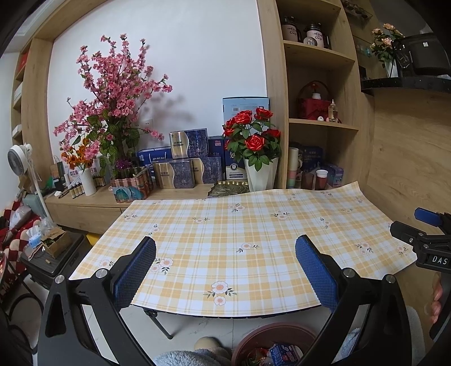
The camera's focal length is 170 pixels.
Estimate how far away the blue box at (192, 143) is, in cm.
98.3
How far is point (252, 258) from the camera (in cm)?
45.4
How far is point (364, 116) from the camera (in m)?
0.622
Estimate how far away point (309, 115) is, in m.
0.851
